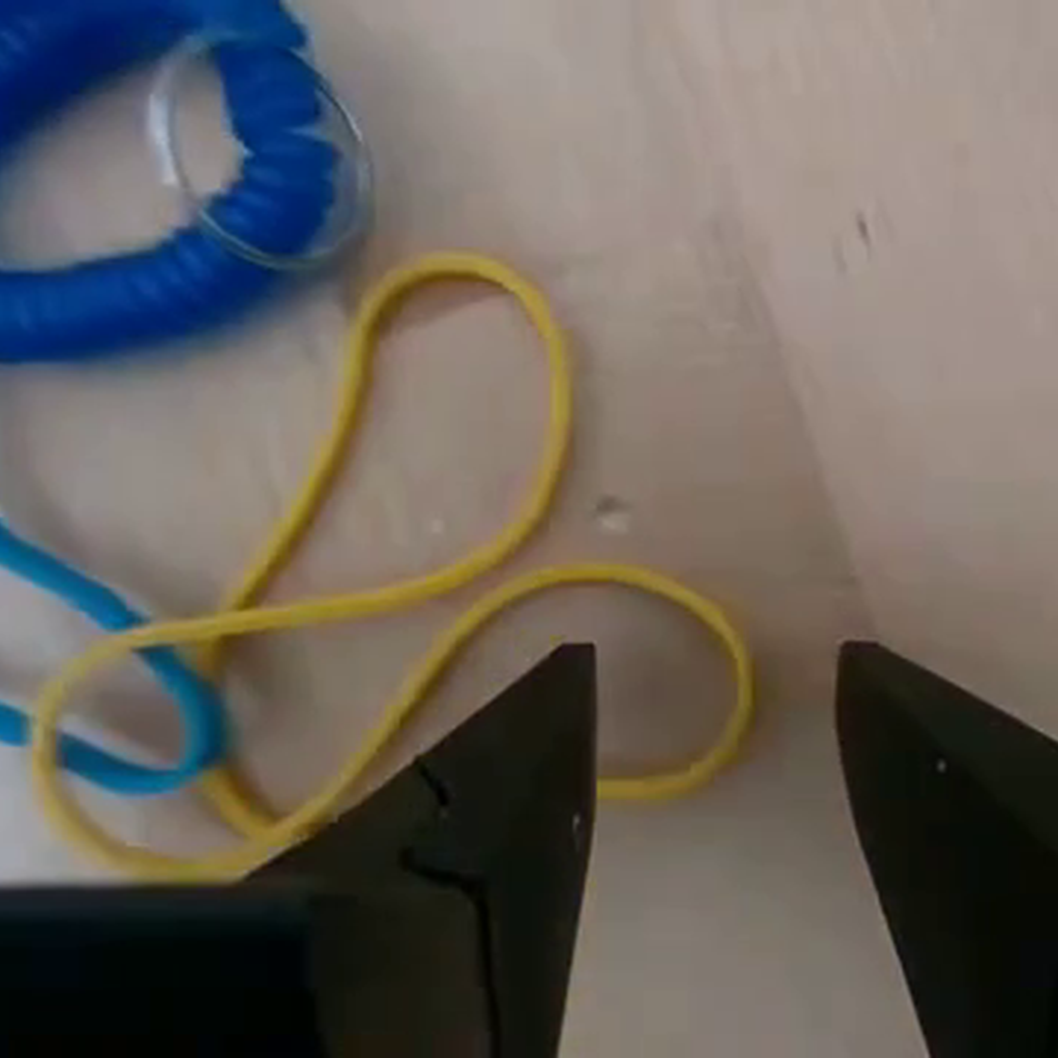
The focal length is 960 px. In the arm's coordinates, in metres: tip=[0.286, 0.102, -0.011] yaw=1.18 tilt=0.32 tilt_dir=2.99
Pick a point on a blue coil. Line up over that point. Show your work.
Blue coil: pixel (13, 63)
Where the gripper would land: (731, 678)
Gap right in the image ≈ -0.081 m
Gap up in the image ≈ 0.070 m
Image right, in the arm's axes = (cos(yaw), sin(yaw)) = (cos(1.18), sin(1.18)) = (0.381, 0.925)
Image up, in the arm's axes = (-sin(yaw), cos(yaw)) = (-0.925, 0.381)
Move = gap right × image right + gap up × image up = -0.081 × (0.381, 0.925) + 0.070 × (-0.925, 0.381) = (-0.096, -0.048) m
Goal = tip + move = (0.286, 0.102) + (-0.096, -0.048) = (0.190, 0.054) m
Length of the move = √((-0.096)² + (-0.048)²) = 0.107 m
Already lined up (within 0.02 m)? 0.107 ≥ 0.02, so no
